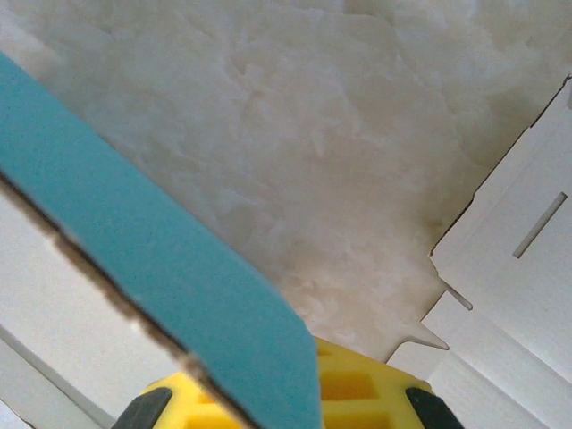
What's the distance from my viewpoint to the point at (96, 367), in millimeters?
216 mm
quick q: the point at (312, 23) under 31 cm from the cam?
yes
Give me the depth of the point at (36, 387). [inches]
8.5 in
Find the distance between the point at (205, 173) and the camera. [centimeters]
21.6 cm
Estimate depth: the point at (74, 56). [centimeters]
21.6 cm
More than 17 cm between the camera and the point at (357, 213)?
yes
